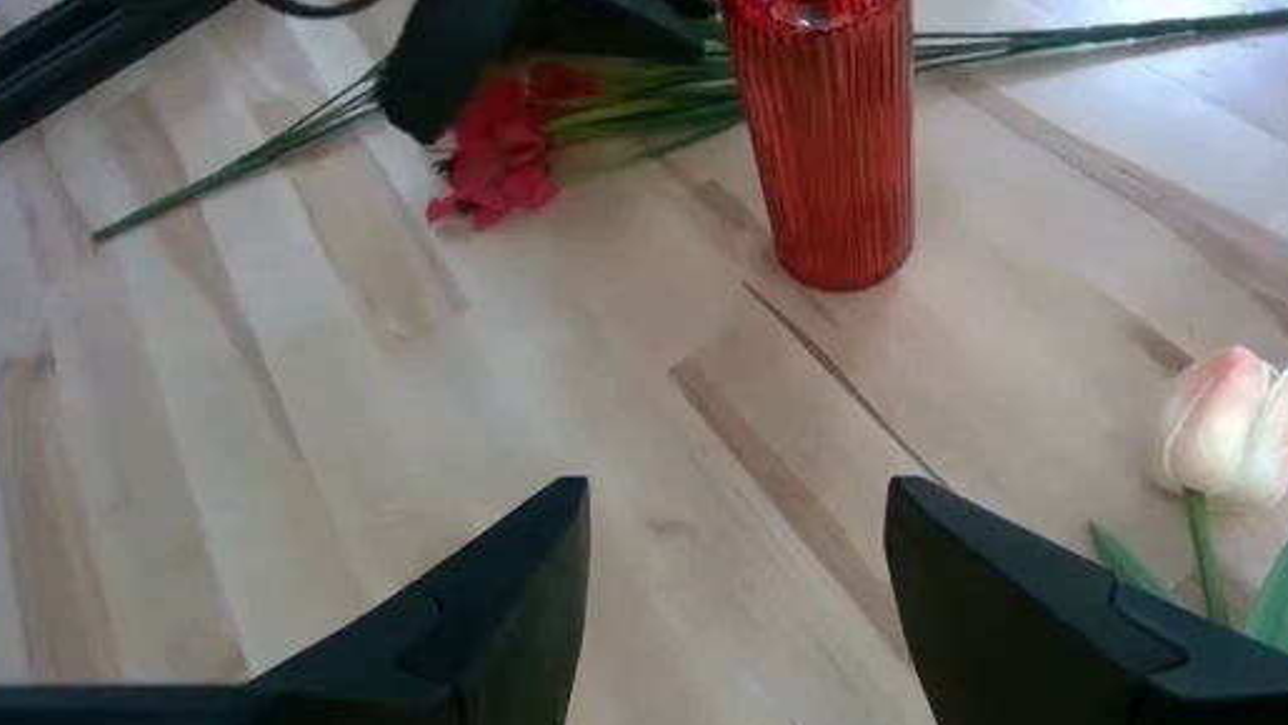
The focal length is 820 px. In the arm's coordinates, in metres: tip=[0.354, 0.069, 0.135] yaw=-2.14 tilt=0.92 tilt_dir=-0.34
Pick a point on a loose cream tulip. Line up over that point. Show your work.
Loose cream tulip: pixel (1236, 426)
Spot straight below the gripper: (862, 690)
Gap right in the picture ≈ 0.104 m
Gap up in the picture ≈ 0.056 m
Picture right, in the arm's axes = (cos(yaw), sin(yaw)) = (cos(-2.14), sin(-2.14)) = (-0.539, -0.842)
Picture up, in the arm's axes = (-sin(yaw), cos(yaw)) = (0.842, -0.539)
Move = gap right * picture right + gap up * picture up = 0.104 * (-0.539, -0.842) + 0.056 * (0.842, -0.539) = (-0.009, -0.118) m
New position = tip + move = (0.354, 0.069) + (-0.009, -0.118) = (0.345, -0.049) m
Distance to move = sqrt((-0.009)^2 + (-0.118)^2) = 0.118 m
Lined up before moving (within 0.02 m)? 0.118 >= 0.02, so no
